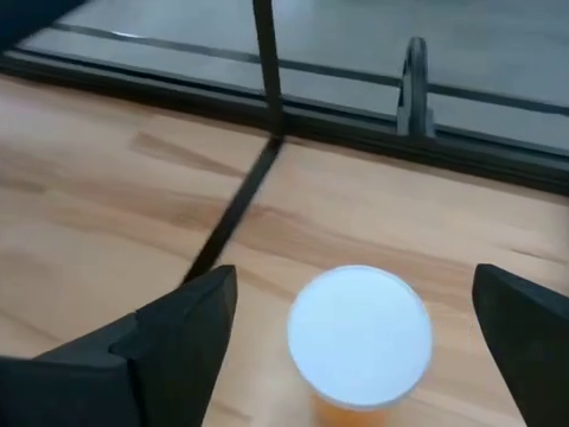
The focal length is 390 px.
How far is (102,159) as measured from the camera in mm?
282

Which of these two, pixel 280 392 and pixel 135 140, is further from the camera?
pixel 135 140

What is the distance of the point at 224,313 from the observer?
9.8 cm

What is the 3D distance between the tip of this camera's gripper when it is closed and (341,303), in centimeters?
1.8

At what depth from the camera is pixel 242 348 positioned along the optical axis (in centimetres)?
18.5

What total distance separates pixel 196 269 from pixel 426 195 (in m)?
0.143

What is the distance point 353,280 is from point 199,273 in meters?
0.113

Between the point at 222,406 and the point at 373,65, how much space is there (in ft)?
5.855

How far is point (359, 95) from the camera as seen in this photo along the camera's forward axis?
1452 mm

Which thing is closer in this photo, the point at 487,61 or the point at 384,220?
the point at 384,220

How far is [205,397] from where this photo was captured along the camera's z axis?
8.9cm

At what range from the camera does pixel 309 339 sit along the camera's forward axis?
0.383 ft

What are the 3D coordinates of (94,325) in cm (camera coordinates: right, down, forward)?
(-9.5, 5.6, 20.2)

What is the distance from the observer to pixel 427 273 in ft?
0.648

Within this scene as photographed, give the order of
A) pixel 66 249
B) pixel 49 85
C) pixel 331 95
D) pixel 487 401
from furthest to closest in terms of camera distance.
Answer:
pixel 331 95 > pixel 49 85 > pixel 66 249 > pixel 487 401

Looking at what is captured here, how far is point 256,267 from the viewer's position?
21.2cm

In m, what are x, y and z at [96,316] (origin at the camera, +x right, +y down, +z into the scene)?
(-0.095, 0.052, 0.205)

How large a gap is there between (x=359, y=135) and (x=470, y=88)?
5.336ft

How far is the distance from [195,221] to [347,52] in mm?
1802

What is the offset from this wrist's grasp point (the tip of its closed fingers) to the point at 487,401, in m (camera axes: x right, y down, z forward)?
(0.066, 0.062, 0.048)

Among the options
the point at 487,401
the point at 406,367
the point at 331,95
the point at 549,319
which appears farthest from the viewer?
the point at 331,95

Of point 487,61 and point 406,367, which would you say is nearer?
point 406,367

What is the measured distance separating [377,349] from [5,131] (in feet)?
1.083

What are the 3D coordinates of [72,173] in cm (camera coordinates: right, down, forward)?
(-14.3, -2.7, 27.6)

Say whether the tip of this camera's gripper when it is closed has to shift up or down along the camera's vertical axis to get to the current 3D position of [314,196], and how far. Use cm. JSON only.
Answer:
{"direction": "up", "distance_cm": 3.0}

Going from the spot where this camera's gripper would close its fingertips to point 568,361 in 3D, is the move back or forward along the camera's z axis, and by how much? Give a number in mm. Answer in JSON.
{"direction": "back", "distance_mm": 42}

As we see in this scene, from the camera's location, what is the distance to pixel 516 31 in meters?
1.884
